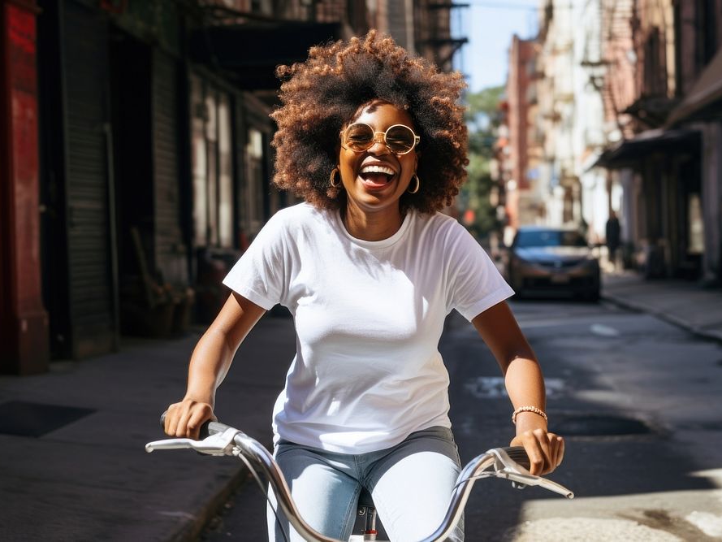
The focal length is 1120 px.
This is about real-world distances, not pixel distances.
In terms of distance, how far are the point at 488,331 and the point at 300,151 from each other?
0.76 metres

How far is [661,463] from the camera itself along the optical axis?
6886 mm

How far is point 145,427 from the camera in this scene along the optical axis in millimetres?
7404

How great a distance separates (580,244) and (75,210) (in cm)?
1581

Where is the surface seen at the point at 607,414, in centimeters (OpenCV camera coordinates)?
(191, 111, 870)

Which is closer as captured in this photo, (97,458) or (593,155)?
(97,458)

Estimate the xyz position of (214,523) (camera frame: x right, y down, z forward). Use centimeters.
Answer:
(-73, 125, 557)

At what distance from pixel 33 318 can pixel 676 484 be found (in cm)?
558

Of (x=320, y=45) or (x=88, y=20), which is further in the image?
(x=88, y=20)

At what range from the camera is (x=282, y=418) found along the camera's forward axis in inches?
113

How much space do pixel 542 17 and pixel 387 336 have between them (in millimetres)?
77704

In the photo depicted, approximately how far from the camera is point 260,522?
5.58 m

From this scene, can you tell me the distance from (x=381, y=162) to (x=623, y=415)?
20.5 feet

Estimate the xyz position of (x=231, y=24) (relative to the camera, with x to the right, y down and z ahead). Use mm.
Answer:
(-1746, -3307, 15106)

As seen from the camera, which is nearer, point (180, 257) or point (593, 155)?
point (180, 257)

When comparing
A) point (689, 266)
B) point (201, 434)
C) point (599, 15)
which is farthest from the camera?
point (599, 15)

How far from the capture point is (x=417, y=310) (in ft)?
9.24

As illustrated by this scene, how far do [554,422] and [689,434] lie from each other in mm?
999

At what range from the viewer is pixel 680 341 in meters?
14.5

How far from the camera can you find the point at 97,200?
37.4ft

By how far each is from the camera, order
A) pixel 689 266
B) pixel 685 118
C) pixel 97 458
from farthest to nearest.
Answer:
1. pixel 689 266
2. pixel 685 118
3. pixel 97 458

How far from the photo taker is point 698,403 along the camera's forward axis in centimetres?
918

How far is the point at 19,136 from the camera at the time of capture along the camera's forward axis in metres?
9.34
